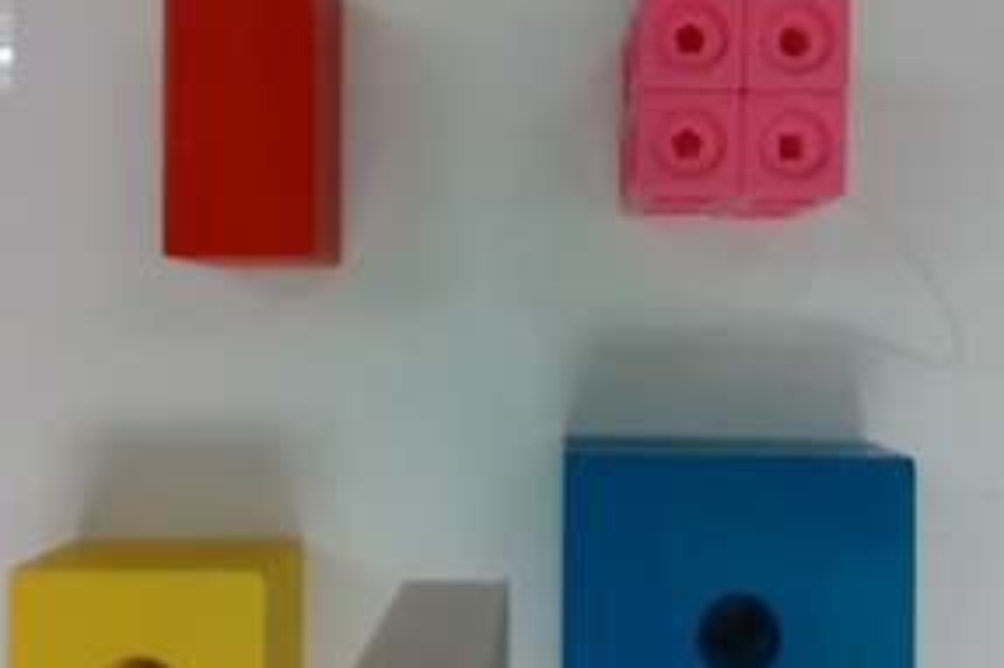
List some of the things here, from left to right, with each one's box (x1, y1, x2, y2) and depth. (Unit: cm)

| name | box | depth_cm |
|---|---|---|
| pink cube block | [623, 91, 742, 213] | 20.7 |
| pink cube block | [742, 94, 847, 206] | 20.6 |

